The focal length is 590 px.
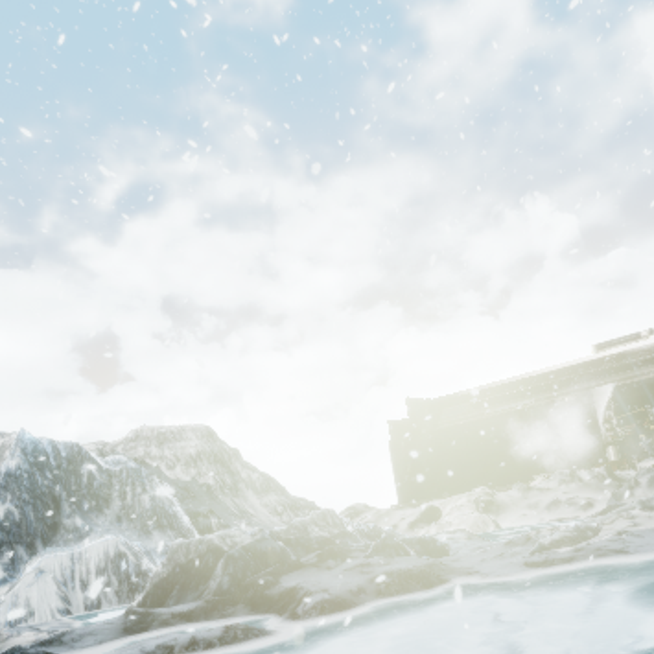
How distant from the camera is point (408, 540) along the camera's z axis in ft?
32.4

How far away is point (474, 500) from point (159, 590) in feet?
34.4

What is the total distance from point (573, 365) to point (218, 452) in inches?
574

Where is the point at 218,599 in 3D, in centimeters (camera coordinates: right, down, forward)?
(-137, 349, 723)

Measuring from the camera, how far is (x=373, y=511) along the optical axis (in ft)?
64.3

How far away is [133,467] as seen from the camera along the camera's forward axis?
62.2ft

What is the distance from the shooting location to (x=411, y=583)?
20.9 feet

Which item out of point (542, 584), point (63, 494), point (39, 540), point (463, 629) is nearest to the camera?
point (463, 629)

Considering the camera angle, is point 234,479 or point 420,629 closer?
point 420,629

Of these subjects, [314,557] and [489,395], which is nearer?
[314,557]

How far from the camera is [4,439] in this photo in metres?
22.0

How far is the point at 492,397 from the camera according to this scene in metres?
23.0

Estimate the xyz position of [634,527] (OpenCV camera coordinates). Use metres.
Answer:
(4.22, 2.77, 7.46)

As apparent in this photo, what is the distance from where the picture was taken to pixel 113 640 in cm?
663

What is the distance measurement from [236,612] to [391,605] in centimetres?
201

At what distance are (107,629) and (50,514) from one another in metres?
10.6

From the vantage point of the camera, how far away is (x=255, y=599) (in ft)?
23.0

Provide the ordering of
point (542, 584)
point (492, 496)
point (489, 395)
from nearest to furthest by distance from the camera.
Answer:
point (542, 584)
point (492, 496)
point (489, 395)

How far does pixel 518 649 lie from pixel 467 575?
2.50 m

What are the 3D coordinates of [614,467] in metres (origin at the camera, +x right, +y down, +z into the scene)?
(8.95, 4.41, 17.22)

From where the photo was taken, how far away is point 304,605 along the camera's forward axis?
6.01 m

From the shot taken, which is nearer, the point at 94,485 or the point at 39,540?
the point at 39,540

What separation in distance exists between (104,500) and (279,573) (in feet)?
39.2
